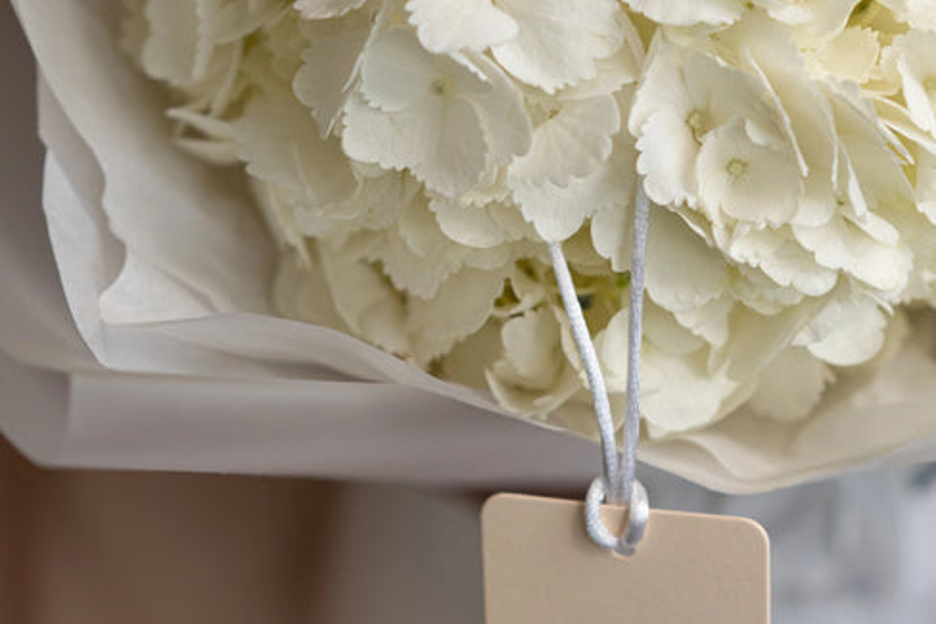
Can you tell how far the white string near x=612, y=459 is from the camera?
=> 46.5 cm from the camera.
